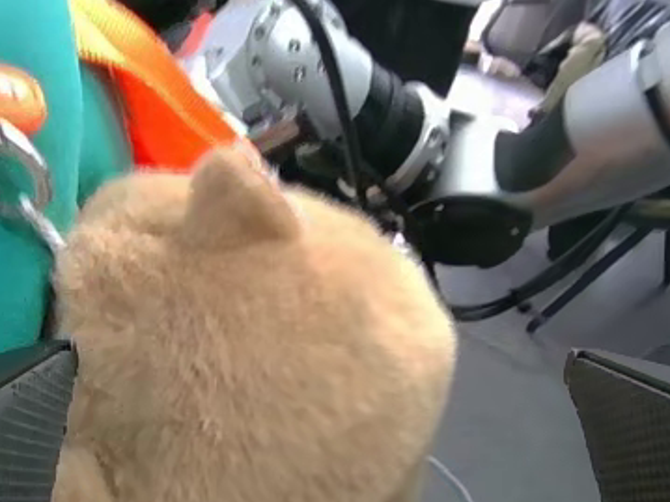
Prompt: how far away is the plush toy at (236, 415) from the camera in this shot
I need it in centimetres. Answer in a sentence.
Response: The distance between the camera and the plush toy at (236, 415) comes out to 11.4 centimeters.

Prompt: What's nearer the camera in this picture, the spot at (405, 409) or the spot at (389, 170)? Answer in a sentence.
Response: Of the spot at (405, 409) and the spot at (389, 170), nearest the camera position is the spot at (405, 409).

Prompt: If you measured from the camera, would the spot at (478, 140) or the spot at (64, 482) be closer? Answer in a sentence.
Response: The nearer to the camera, of the spot at (478, 140) and the spot at (64, 482), is the spot at (64, 482).

